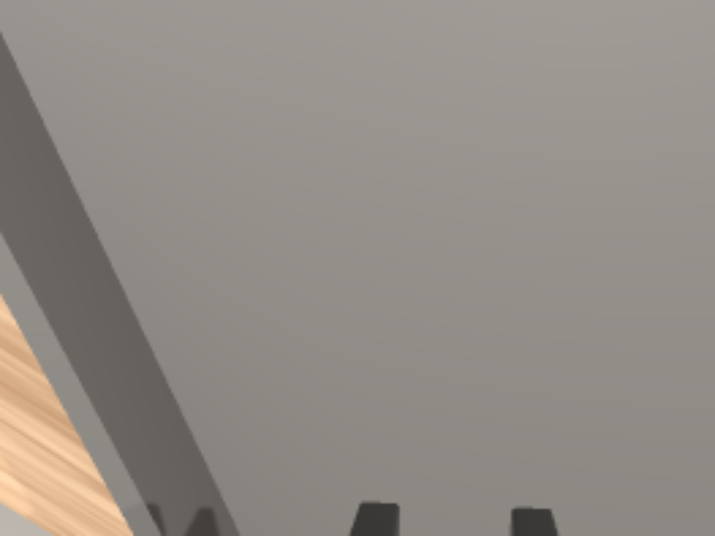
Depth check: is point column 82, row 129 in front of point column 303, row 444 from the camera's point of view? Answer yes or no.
yes

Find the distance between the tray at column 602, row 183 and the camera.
~0.158 m

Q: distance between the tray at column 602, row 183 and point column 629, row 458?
~0.063 m

